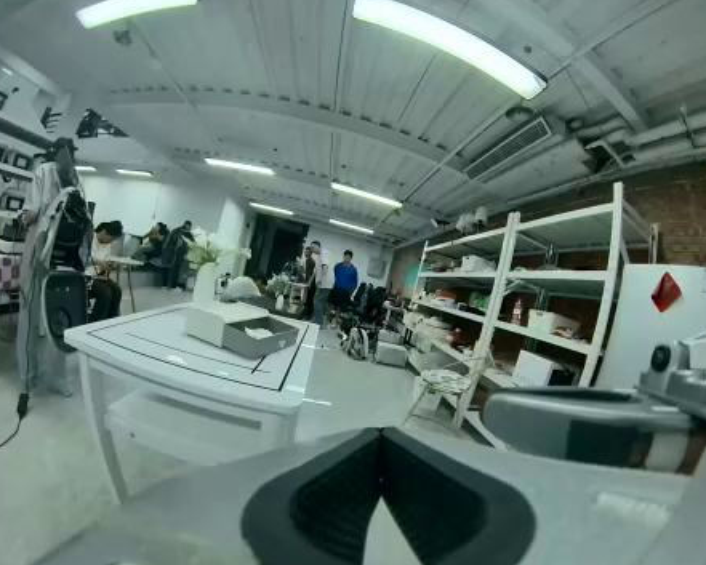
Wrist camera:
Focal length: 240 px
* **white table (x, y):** [157, 356]
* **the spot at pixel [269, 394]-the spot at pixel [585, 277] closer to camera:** the spot at pixel [269, 394]
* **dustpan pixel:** not found
